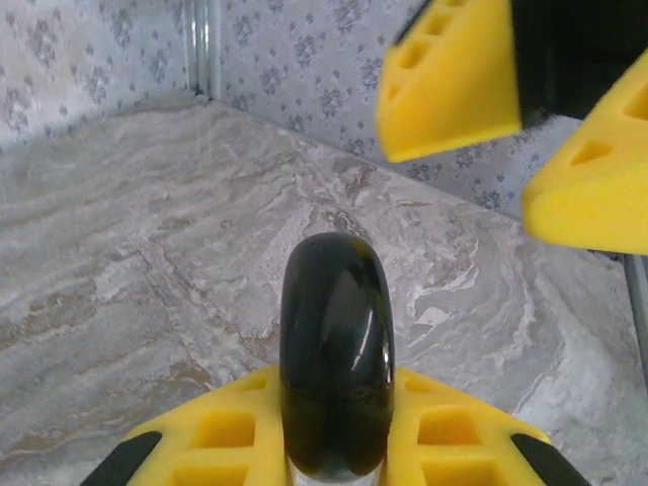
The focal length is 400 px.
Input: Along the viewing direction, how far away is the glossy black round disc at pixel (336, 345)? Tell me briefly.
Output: Estimated at 6.1 cm.
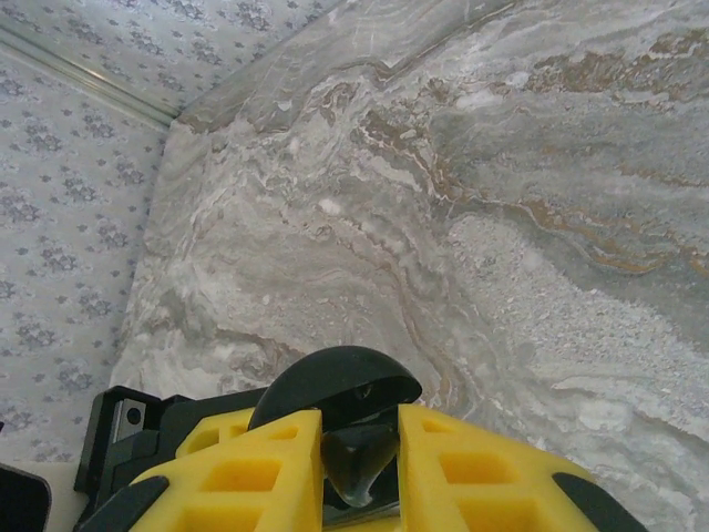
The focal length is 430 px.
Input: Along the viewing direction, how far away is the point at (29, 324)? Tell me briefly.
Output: Estimated at 61.3 cm.
